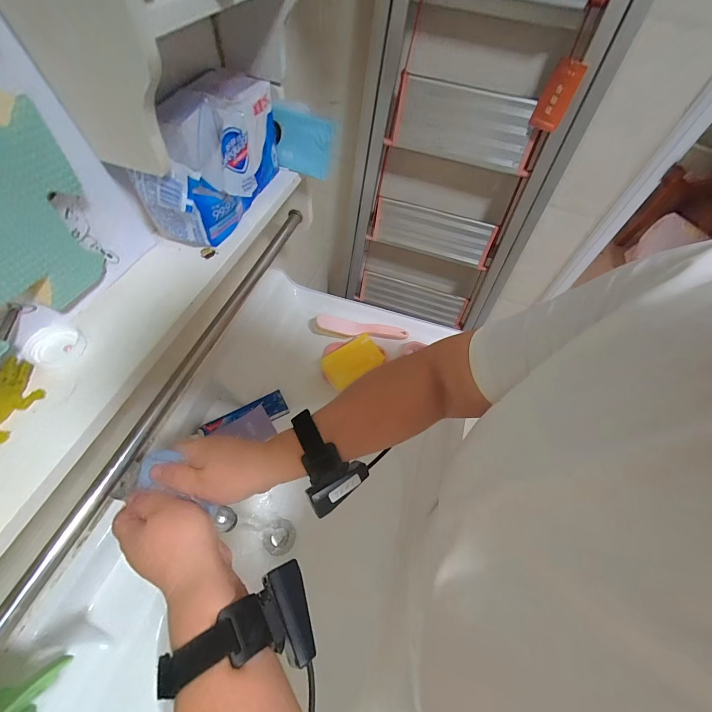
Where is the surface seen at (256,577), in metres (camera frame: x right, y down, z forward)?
(-0.174, 0.390, 0.558)

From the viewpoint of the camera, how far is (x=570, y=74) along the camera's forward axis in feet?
1.62

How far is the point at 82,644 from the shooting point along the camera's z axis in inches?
15.45

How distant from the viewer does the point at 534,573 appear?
17.5 centimetres

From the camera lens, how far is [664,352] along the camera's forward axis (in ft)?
0.55

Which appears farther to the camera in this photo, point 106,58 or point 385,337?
point 385,337

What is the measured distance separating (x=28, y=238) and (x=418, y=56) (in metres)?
0.65

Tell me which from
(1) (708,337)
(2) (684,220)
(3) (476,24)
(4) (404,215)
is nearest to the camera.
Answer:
(1) (708,337)

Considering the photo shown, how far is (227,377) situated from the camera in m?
0.57

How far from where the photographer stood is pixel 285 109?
0.39m

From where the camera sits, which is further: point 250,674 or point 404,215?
point 404,215

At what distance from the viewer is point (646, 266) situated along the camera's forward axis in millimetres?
197

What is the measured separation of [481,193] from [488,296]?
281 mm

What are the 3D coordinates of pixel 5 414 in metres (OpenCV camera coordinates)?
(-0.261, 0.044, 0.236)

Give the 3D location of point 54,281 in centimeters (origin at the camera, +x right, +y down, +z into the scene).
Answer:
(-24.3, -6.0, 25.6)

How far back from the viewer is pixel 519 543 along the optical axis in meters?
0.19

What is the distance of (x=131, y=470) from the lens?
379 mm

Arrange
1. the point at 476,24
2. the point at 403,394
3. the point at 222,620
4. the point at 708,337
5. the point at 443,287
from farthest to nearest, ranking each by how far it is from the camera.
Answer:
the point at 443,287 → the point at 476,24 → the point at 403,394 → the point at 222,620 → the point at 708,337

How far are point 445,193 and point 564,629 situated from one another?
0.87 metres

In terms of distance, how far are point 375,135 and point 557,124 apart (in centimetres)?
34.4

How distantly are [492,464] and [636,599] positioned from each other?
0.10 m

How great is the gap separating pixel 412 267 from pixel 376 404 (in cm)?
81.0
